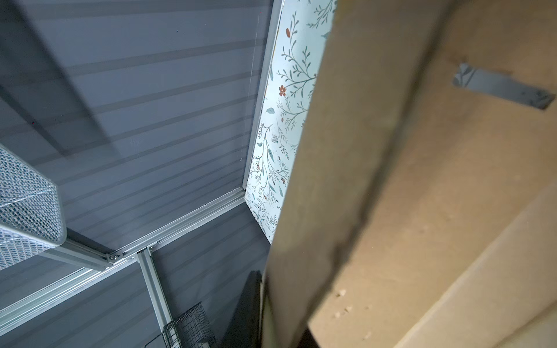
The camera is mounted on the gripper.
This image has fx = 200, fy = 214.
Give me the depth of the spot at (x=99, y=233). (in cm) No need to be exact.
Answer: It's roughly 48cm from the lens.
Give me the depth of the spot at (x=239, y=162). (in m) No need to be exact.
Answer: The depth is 0.63m.
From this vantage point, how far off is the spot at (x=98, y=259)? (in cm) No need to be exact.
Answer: Its depth is about 52cm.
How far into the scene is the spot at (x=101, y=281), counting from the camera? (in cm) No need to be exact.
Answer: 57cm.
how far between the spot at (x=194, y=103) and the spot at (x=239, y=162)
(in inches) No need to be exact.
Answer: Straight line: 11in.
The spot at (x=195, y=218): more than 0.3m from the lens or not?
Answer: yes
